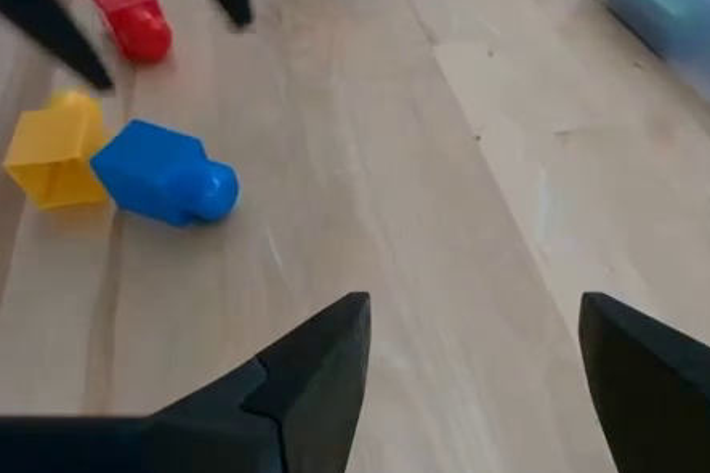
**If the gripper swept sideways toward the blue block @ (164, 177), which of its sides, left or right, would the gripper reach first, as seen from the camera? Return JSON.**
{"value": "right"}

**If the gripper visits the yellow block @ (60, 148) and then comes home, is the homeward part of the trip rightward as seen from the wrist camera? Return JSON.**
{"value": "yes"}

